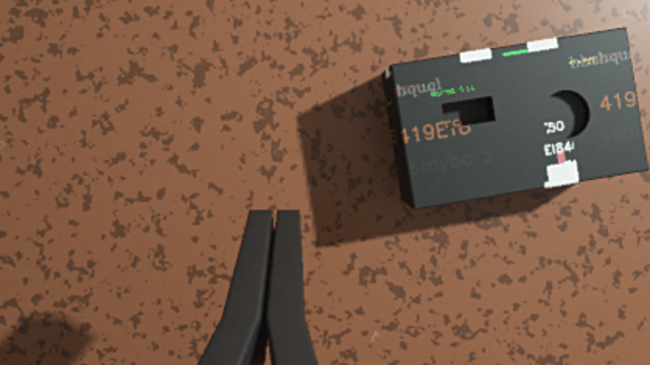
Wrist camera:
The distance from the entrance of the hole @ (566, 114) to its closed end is 0.4 cm.
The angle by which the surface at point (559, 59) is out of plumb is 90°.
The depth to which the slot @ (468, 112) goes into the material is 0.8 cm.
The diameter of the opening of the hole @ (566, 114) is 1.4 cm.
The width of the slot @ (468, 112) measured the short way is 0.8 cm.
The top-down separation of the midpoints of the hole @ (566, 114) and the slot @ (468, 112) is 2.9 cm.
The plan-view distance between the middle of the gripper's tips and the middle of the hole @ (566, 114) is 8.8 cm.
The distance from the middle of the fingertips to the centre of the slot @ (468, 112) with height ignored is 6.2 cm.
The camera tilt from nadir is 5°.
